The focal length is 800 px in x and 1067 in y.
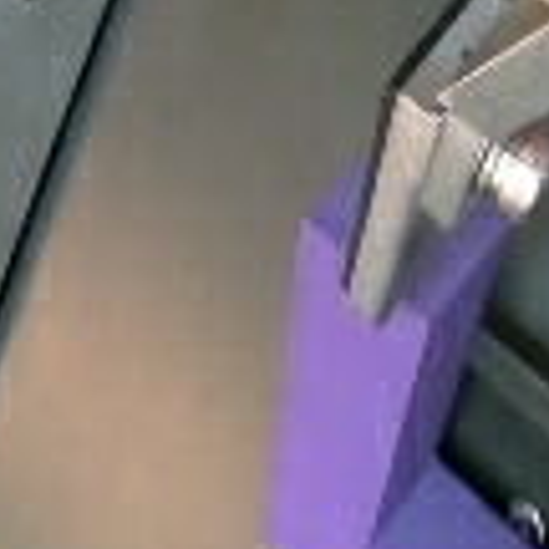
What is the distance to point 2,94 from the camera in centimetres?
29.4

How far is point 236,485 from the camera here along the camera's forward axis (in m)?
0.274

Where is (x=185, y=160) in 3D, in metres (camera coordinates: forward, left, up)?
(0.286, 0.032, 0.031)

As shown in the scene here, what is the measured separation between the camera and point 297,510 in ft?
0.694

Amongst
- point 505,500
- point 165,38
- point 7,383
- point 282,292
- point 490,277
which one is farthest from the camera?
point 7,383

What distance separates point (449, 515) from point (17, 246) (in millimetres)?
196

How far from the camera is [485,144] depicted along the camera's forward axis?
11.0 centimetres

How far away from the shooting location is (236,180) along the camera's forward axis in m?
0.277

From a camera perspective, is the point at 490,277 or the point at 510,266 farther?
the point at 510,266

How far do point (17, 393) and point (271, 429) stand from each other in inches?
4.59

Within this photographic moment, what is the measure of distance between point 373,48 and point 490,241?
0.105 meters

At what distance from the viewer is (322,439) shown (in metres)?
0.190

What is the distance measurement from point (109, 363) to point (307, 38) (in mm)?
117

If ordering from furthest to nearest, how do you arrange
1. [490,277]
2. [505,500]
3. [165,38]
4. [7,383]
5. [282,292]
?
[7,383] → [165,38] → [282,292] → [505,500] → [490,277]

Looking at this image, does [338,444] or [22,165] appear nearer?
[338,444]

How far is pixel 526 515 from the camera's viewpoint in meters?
0.221

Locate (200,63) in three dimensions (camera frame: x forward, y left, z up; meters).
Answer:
(0.284, 0.027, 0.057)

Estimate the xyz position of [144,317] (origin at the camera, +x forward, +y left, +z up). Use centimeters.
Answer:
(29.2, 4.8, -1.2)

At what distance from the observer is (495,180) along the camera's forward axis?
11.8 cm

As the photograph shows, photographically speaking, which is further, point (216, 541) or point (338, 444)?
point (216, 541)

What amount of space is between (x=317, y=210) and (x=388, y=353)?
0.025 m

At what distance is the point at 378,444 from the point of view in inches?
6.91

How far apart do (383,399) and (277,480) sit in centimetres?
5.4
